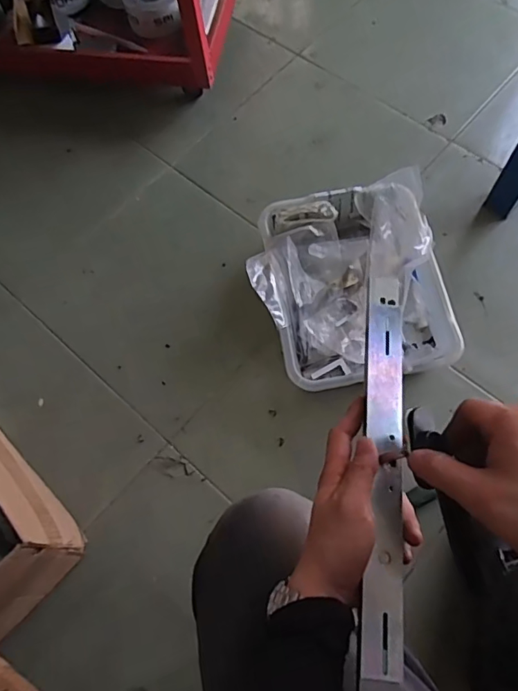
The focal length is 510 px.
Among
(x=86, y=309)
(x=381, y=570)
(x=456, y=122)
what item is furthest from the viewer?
(x=456, y=122)

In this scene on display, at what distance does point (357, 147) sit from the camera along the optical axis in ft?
3.457

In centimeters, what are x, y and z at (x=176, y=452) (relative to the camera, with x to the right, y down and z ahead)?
(-13.5, 17.5, 83.0)

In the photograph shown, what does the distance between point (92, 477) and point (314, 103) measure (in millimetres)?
879

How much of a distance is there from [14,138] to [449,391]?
1.079m

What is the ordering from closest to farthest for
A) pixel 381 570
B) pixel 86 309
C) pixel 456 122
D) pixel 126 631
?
1. pixel 381 570
2. pixel 126 631
3. pixel 86 309
4. pixel 456 122

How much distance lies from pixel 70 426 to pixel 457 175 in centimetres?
87.4

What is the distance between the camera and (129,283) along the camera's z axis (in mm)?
969

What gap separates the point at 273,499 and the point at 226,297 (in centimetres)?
49.3

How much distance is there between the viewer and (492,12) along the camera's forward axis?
119.7cm

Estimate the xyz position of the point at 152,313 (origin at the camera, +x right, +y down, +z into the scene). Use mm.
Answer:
(-195, -59, 929)

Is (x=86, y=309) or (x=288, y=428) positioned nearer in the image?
(x=288, y=428)

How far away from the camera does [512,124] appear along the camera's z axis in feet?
3.448

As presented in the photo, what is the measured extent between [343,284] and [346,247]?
65mm

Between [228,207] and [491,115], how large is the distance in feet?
1.974

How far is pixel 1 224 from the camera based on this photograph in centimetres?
101.9

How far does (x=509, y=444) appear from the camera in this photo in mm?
320

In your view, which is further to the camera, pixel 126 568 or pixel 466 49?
pixel 466 49

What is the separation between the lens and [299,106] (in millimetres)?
1100

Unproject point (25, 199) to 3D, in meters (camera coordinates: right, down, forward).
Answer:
(-0.480, -0.301, 1.042)

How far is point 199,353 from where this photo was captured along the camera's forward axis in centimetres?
88.2

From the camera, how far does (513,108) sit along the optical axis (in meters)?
1.072

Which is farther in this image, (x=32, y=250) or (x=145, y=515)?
(x=32, y=250)
